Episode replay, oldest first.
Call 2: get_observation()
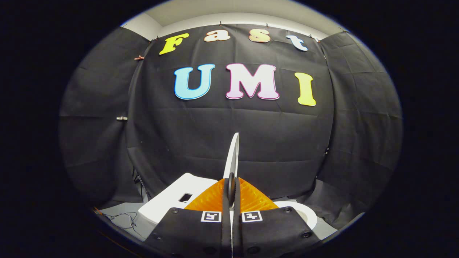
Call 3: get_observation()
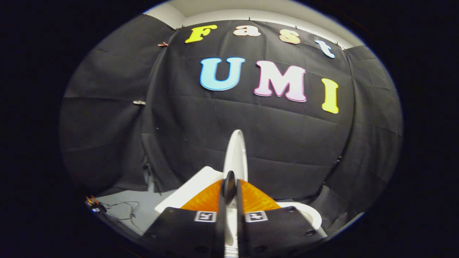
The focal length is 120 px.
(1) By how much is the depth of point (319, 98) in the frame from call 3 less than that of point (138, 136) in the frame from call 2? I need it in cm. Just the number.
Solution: 17.1
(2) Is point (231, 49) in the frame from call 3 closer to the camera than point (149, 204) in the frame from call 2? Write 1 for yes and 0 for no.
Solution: 0
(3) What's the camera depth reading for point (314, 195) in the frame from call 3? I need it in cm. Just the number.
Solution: 70.8
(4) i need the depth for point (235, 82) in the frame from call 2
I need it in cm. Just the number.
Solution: 72.9
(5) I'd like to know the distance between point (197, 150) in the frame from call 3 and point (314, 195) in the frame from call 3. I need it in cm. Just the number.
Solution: 113.3
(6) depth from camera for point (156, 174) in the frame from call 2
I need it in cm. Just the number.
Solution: 83.8
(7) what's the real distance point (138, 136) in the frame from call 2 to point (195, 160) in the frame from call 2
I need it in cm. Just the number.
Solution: 59.1
